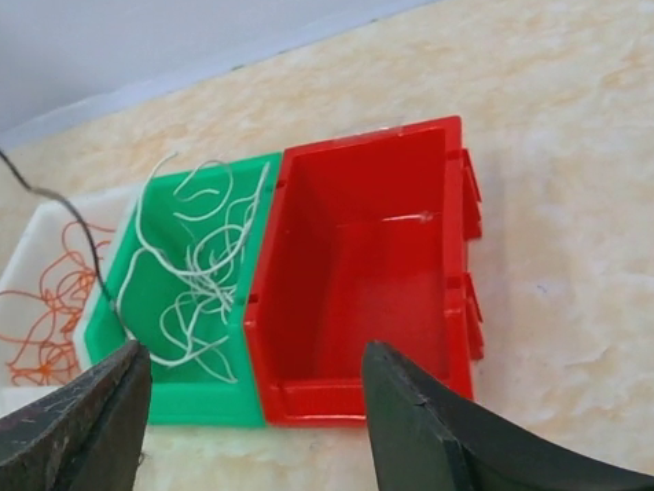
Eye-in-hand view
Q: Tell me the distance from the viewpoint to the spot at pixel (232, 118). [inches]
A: 24.1 inches
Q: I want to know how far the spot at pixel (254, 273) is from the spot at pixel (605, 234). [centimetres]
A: 21.4 centimetres
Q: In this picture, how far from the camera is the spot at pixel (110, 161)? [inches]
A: 25.9 inches
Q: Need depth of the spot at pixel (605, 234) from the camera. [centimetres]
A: 37.6 centimetres
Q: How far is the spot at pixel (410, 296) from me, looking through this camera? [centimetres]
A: 39.8 centimetres
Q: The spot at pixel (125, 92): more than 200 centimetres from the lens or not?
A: no
